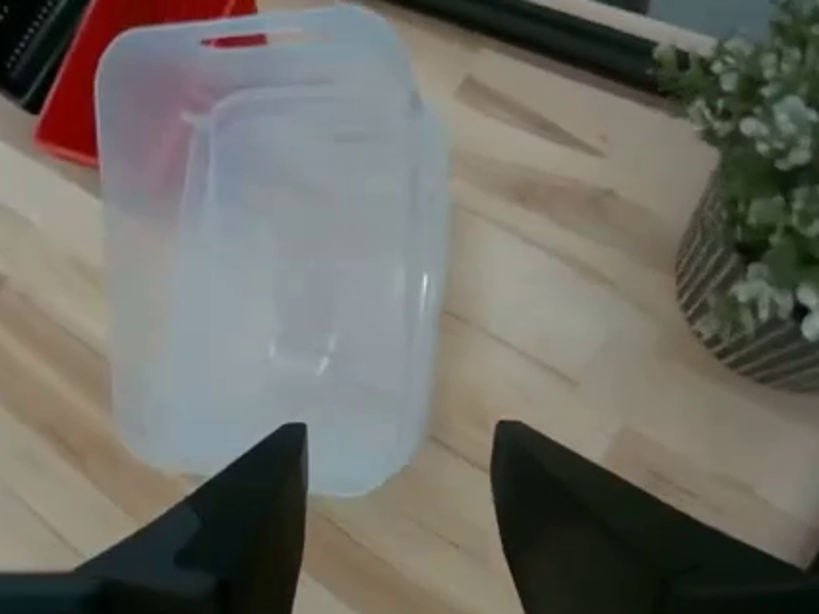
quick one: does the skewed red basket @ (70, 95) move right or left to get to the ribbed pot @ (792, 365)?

right

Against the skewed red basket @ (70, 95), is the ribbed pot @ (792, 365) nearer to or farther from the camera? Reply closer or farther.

closer

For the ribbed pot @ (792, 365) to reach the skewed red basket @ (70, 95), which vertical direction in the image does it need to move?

up

